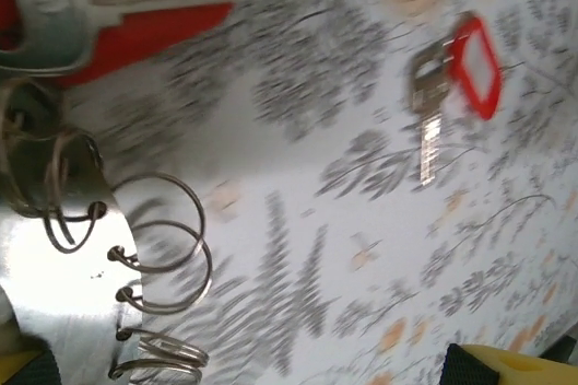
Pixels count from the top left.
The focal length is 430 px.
**relative to the camera, is the red tag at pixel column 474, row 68 farther or closer than the red-tagged key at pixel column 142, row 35?**
Farther

**To get the red tag over to the red-tagged key, would it have to go right or left in the image?**
Left

